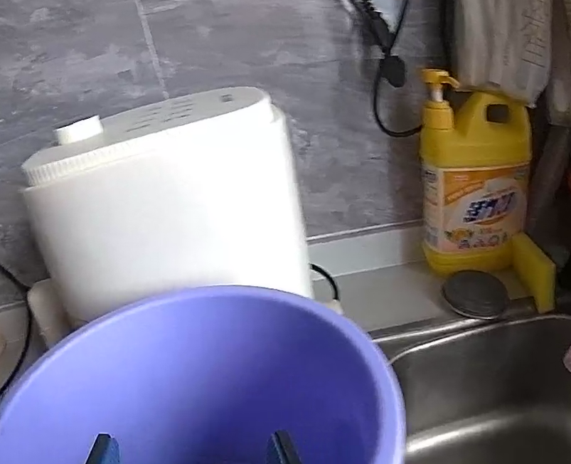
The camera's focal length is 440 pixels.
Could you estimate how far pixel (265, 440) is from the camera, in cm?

27.2 cm

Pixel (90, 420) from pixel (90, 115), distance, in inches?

13.5 in

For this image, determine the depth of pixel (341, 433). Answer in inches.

8.6 in

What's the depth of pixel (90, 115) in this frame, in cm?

44.2 cm

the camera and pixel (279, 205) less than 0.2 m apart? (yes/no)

no

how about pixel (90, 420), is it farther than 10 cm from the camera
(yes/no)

yes

